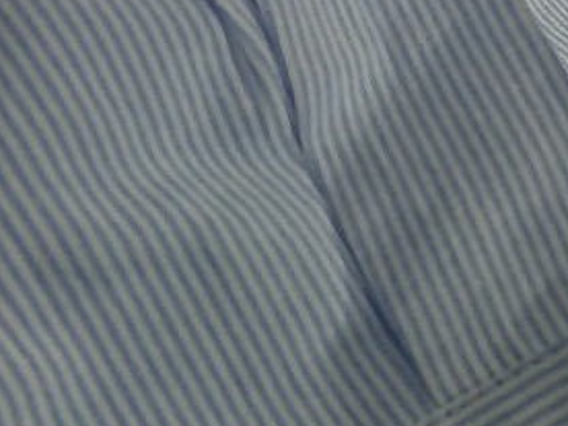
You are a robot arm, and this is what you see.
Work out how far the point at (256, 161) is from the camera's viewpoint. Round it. about 18 cm
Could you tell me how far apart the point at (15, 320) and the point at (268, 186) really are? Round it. about 5 cm
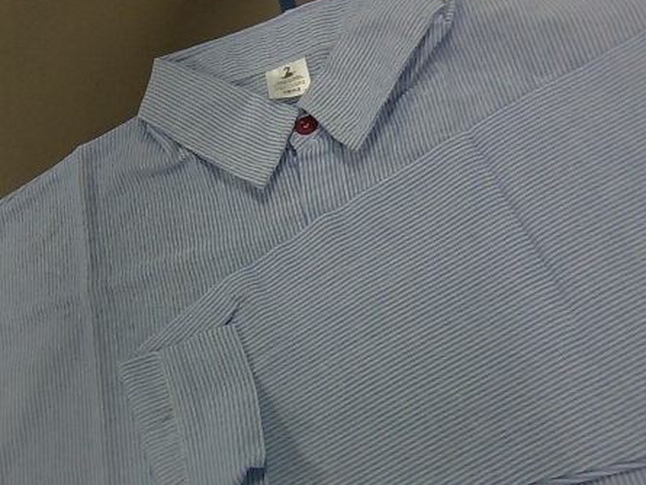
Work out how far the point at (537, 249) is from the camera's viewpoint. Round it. about 33 cm
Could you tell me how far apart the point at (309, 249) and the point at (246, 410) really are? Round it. about 9 cm
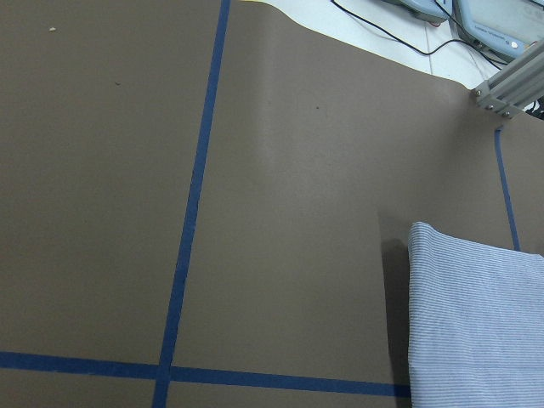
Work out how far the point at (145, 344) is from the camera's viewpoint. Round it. about 29 cm
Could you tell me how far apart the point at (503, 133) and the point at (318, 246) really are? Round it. about 37 cm
